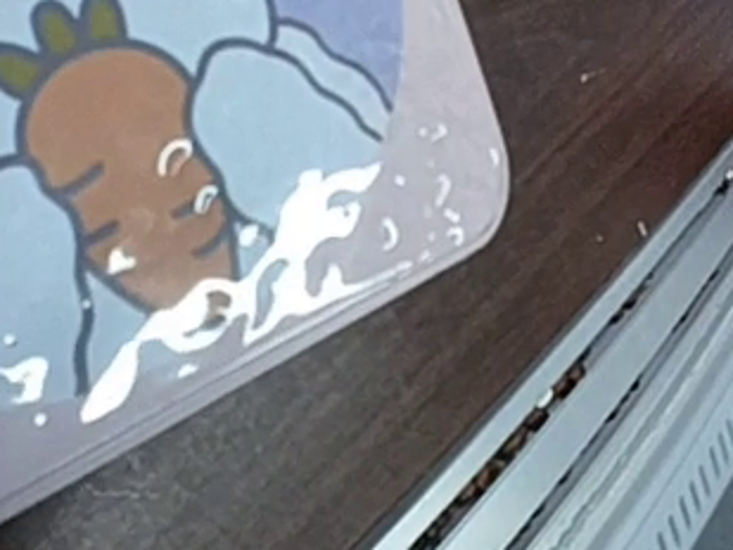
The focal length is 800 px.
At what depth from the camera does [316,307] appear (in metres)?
0.140

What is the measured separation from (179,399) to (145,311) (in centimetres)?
1.5

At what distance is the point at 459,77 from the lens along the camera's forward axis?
0.558 feet

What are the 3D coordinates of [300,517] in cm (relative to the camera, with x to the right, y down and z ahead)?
(-1.8, 6.5, 20.5)

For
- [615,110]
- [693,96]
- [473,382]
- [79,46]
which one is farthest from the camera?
[693,96]

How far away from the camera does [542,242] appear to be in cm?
28.0

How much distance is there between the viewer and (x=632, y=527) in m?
0.292

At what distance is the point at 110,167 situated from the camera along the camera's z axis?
0.117 m

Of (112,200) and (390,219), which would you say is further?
(390,219)

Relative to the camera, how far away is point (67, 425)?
110 millimetres

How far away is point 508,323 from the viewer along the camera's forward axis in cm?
26.4

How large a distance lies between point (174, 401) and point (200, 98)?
49 mm

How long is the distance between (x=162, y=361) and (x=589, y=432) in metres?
0.205

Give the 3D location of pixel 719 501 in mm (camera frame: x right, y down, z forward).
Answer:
(166, 106, 339)

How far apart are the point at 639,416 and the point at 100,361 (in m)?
0.247

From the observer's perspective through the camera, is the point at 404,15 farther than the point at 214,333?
Yes

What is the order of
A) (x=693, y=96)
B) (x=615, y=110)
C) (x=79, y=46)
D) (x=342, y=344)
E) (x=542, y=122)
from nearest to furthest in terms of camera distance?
(x=79, y=46)
(x=342, y=344)
(x=542, y=122)
(x=615, y=110)
(x=693, y=96)

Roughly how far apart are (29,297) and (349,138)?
0.218 ft

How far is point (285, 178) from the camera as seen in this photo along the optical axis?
138 mm

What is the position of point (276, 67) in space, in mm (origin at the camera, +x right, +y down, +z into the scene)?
(-16, -37, 138)

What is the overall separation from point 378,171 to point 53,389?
7.3 centimetres

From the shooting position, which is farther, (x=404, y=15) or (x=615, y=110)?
(x=615, y=110)

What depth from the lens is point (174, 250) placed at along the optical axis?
4.86 inches
